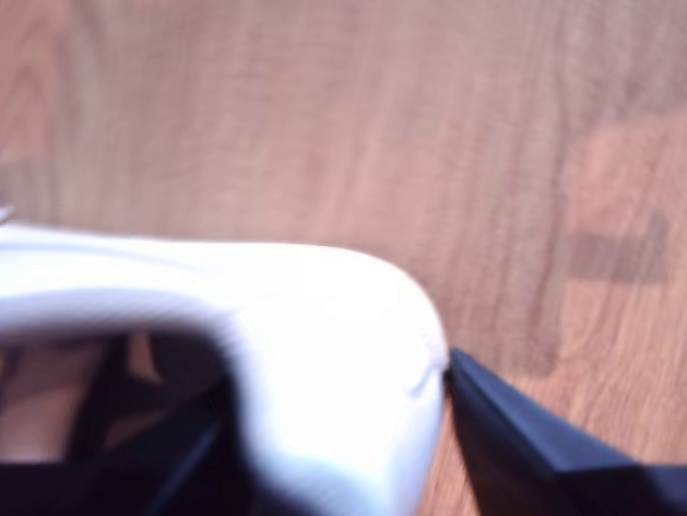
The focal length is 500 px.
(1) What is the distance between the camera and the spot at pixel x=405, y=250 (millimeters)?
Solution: 166 millimeters
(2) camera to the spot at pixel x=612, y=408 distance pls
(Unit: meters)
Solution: 0.157 meters
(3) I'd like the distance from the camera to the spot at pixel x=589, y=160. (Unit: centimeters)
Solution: 15.4 centimeters
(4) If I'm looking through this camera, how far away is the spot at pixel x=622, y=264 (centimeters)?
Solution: 15.4 centimeters
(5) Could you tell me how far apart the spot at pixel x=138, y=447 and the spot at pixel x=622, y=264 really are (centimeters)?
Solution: 14.3 centimeters
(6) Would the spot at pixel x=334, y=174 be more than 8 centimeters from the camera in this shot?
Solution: yes
